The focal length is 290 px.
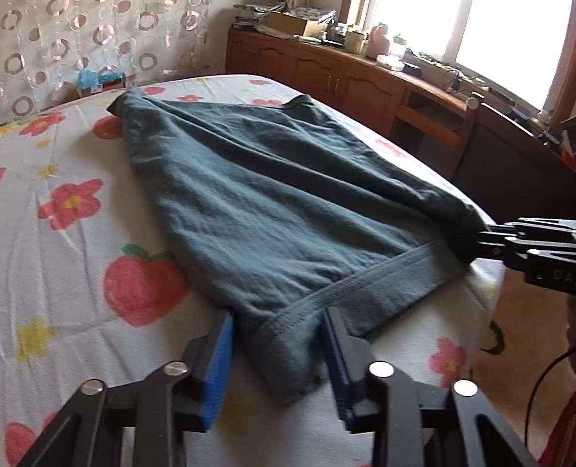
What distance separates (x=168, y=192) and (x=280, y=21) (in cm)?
186.3

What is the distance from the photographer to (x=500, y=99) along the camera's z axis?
3.266ft

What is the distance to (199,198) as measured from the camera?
0.16 m

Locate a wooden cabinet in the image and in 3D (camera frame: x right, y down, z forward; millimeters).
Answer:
(332, 74), at (238, -836, 1329)

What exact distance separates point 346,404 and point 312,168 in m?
0.18

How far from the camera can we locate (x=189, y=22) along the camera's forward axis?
4.964 feet

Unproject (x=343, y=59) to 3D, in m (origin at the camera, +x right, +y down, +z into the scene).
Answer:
(0.286, -0.880, 1.238)

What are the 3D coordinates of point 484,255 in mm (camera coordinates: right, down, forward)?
(135, 14, 163)

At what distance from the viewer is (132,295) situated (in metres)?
0.13

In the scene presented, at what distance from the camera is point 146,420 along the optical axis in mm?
51

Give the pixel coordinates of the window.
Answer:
[471,5]

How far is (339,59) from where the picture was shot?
49.28 inches

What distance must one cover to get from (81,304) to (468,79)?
166.1 centimetres

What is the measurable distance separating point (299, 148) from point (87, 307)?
0.631ft

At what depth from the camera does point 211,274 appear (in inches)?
5.11

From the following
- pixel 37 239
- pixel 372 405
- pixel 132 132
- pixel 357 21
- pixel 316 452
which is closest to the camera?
pixel 372 405

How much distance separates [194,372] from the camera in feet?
0.24

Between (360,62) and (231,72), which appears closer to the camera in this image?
(360,62)
